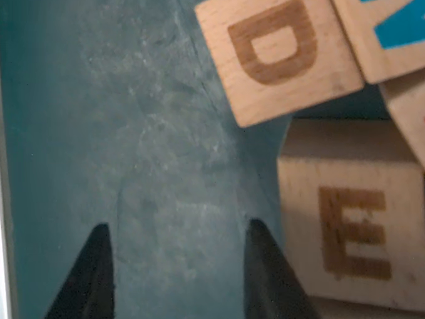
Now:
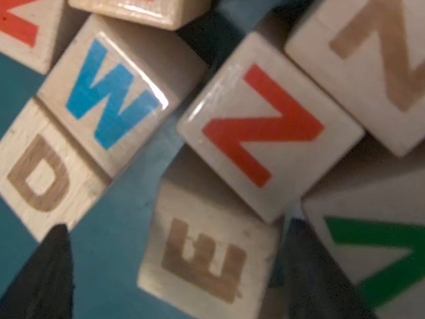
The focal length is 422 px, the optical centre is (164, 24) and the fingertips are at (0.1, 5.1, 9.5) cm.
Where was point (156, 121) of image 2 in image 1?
out of view
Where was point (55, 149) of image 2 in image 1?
[312, 22]
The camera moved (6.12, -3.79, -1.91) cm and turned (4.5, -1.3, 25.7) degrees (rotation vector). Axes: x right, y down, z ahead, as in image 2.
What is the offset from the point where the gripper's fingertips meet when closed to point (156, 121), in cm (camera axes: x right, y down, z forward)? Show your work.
In image 1: out of view, so can't triangulate
Depth by eye ≈ 10.1 cm
Right of the camera = (x - centre x) · depth / focal length = (156 - 164) · 10.1 / 422 = -0.2 cm
Down from the camera = (y - centre y) · depth / focal length = (121 - 24) · 10.1 / 422 = 2.3 cm
From the fingertips = (right, down, depth) - fingertips = (-0.2, 2.3, 10.1) - (0.1, 5.1, 9.5) = (-0.3, -2.8, 0.6) cm
If I closed now, would that point be between the fingertips? no
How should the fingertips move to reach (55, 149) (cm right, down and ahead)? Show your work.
In image 1: (312, 22)
Lens distortion: small
With the camera's turn undone = (312, 22) rotated by (-4.5, 1.3, -25.7) degrees = (314, -12)
Shift in x = 314 - 55 = 259 px
Pixels from centre = 314 - 164 = 150 px
Depth = (focal length · move right - pixels from centre · move ahead) / shift = (422 · 6.12 - 150 · (-1.91)) / 259 = (2582.64 - (-286.5)) / 259 = 2869.14 / 259 = 11.1 cm
Right of the camera ≈ -2.9 cm
Down from the camera ≈ 3.1 cm
From the fingertips = (right, down, depth) - fingertips = (-2.9, 3.1, 11.1) - (0.1, 5.1, 9.5) = (-3.0, -2.0, 1.6) cm
If I closed now, would that point be between the fingertips? no
